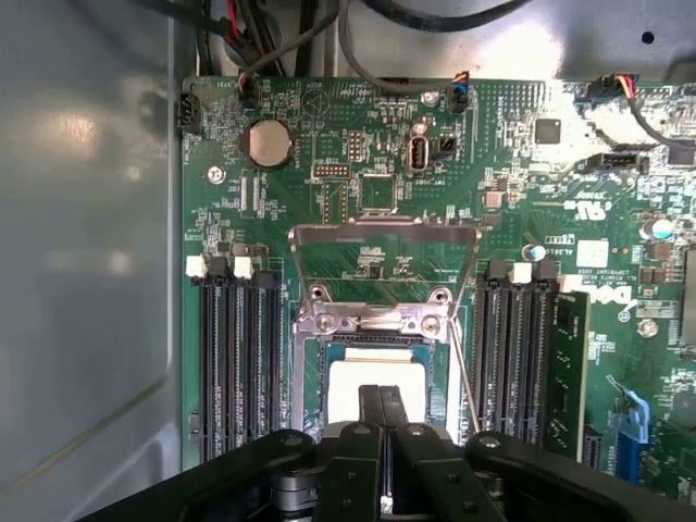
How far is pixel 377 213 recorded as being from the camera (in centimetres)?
19.4

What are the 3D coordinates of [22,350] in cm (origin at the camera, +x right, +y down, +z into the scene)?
(-8.4, 2.2, 10.9)

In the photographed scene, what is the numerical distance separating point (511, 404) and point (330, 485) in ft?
0.45

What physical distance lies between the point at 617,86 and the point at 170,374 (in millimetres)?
228

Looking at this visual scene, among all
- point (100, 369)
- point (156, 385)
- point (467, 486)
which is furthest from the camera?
point (156, 385)

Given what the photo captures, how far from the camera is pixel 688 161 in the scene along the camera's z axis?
186mm

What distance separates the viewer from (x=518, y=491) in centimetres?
9.2

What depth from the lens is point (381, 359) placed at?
0.19 metres

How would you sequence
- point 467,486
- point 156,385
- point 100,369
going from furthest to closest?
1. point 156,385
2. point 100,369
3. point 467,486

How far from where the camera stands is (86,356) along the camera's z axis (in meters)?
0.14

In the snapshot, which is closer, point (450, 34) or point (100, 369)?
point (100, 369)

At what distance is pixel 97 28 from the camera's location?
0.14 meters

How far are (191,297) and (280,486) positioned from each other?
123 mm

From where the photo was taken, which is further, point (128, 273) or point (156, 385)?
point (156, 385)

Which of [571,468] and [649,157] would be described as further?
[649,157]

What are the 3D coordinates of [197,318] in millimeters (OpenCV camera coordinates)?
(-69, 24, 197)

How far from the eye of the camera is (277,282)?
0.19 m

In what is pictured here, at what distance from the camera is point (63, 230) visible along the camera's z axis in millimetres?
124

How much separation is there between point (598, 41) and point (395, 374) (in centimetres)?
18.1

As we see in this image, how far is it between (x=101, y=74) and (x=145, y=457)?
0.482 ft

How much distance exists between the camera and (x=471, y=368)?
0.19 m

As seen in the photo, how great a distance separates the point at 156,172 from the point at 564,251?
0.18 metres

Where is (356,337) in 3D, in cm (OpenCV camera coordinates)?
(0.4, 3.2, 19.1)
